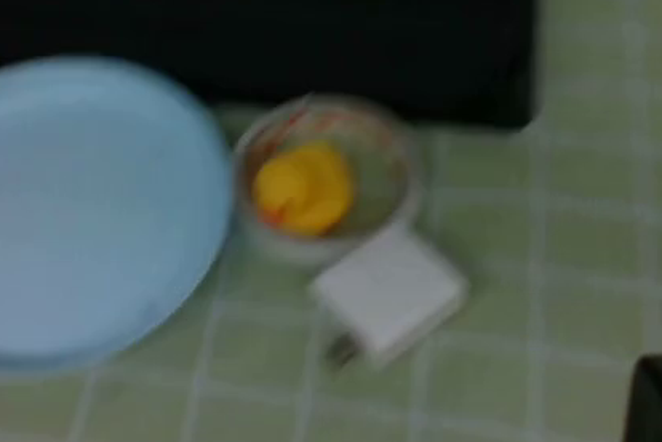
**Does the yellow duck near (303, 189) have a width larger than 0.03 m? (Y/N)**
Y.

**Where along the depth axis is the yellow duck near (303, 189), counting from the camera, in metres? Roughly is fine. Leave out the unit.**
0.44

